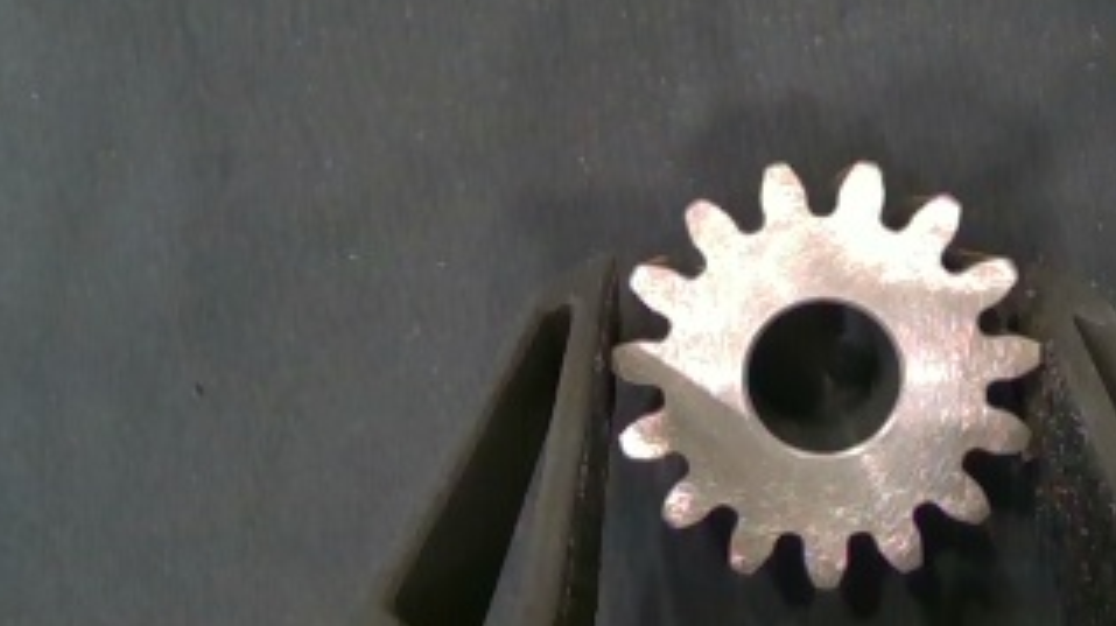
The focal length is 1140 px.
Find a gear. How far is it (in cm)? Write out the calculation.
Pixel: (837, 271)
Edge pixels: (827, 215), (827, 585)
Size in pixels = 585 - 215 = 370 px
True size ≈ 3.9 cm
Distance from the camera = focal length * true size / size in pixels = 1140 * 3.9 / 370 = 12.0 cm
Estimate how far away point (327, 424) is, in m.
0.14
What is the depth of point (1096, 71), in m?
0.13
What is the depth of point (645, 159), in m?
0.13
